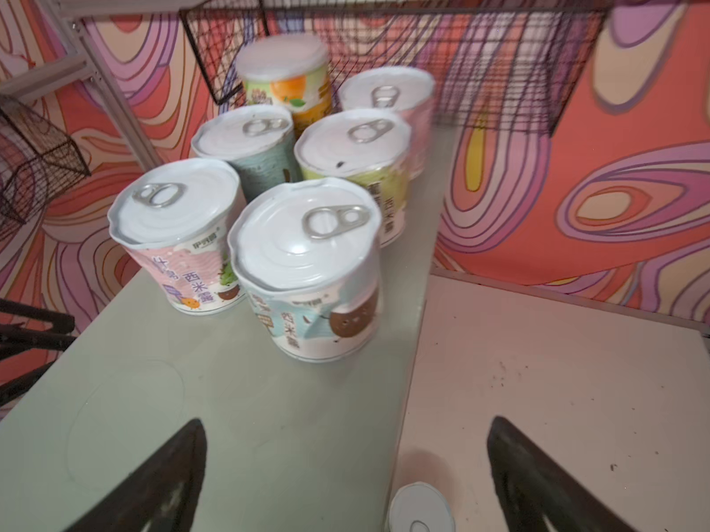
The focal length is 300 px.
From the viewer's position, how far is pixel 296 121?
0.248m

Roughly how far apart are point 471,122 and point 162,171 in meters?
0.435

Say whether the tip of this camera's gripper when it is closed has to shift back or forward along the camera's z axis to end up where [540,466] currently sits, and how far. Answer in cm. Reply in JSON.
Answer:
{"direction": "back", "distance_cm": 2.1}

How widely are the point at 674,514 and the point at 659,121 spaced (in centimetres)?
45.8

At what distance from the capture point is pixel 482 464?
0.431 metres

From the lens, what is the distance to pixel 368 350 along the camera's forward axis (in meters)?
0.169

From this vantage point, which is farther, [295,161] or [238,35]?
[238,35]

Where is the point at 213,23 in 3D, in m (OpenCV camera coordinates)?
(-0.232, -0.372, 0.476)

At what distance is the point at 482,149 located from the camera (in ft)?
1.592

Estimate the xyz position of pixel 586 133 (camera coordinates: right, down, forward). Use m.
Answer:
(0.319, -0.171, 0.426)

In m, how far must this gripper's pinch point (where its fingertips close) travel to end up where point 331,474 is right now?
0.055

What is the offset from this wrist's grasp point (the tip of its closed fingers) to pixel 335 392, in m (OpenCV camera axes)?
(-0.005, 0.012, 0.062)

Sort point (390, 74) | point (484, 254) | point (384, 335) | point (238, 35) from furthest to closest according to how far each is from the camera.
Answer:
1. point (484, 254)
2. point (238, 35)
3. point (390, 74)
4. point (384, 335)

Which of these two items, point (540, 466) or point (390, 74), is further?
point (390, 74)

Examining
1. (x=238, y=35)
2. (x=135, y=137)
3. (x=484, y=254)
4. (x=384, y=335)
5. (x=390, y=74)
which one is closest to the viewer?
(x=384, y=335)

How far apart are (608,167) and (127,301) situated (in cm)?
60.0

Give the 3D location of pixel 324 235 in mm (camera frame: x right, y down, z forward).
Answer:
(-15, -13, 141)

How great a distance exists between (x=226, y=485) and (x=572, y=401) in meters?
0.531

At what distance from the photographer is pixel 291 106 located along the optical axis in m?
0.240

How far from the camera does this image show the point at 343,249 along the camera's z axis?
135 millimetres

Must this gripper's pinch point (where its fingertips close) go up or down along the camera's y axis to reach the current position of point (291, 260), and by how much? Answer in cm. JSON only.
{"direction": "up", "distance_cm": 5.3}

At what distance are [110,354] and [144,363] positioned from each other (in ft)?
0.088

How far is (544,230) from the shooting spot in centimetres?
54.2

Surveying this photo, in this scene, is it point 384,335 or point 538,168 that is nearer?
point 384,335

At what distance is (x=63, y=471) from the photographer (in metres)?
0.140

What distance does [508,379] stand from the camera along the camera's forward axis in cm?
50.2

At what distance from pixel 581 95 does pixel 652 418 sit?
0.442 metres
